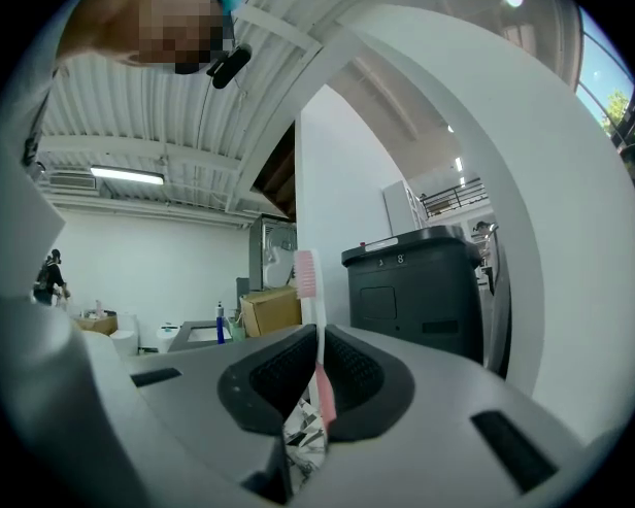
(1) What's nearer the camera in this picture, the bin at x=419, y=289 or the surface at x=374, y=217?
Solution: bin at x=419, y=289
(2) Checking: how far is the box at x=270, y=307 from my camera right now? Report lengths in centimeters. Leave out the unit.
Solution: 78.8
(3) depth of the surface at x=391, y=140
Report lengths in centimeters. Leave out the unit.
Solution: 401.8
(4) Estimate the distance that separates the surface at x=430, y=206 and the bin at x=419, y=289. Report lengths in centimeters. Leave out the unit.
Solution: 590.8
